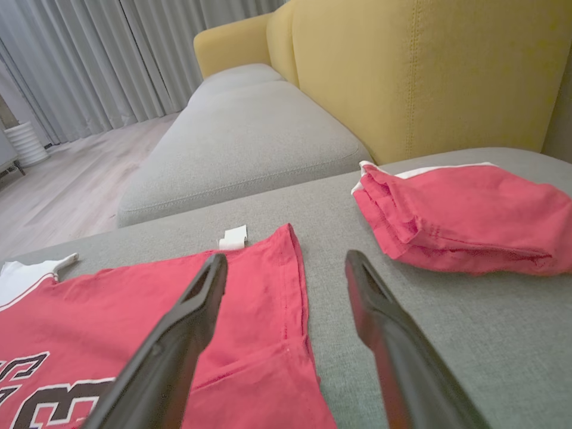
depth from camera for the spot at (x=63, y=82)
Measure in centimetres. 310.6
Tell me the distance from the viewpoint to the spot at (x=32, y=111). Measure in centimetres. 316.4
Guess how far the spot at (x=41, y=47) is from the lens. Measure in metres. 2.939
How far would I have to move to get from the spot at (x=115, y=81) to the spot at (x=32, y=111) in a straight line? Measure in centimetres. 98.0
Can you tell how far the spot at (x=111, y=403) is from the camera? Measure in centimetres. 5.4
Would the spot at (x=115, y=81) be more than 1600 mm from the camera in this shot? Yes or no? Yes
